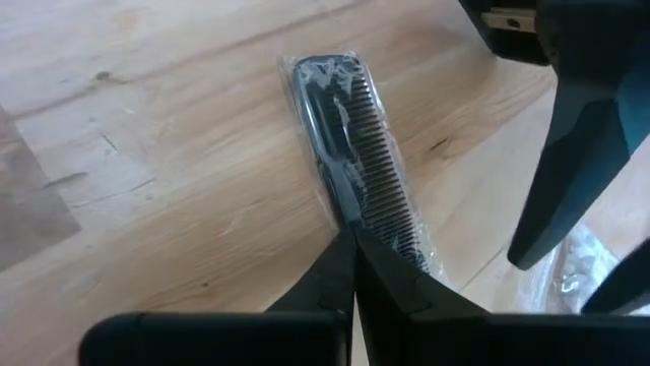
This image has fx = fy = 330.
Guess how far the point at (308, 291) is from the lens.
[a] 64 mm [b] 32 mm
a
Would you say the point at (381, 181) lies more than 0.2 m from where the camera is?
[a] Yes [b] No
b
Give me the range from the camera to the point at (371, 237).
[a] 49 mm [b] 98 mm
b
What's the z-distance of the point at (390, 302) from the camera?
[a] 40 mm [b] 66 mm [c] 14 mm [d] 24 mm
b
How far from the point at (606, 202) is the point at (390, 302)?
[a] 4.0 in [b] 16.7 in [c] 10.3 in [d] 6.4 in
d
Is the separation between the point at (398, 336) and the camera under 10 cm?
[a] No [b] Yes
b
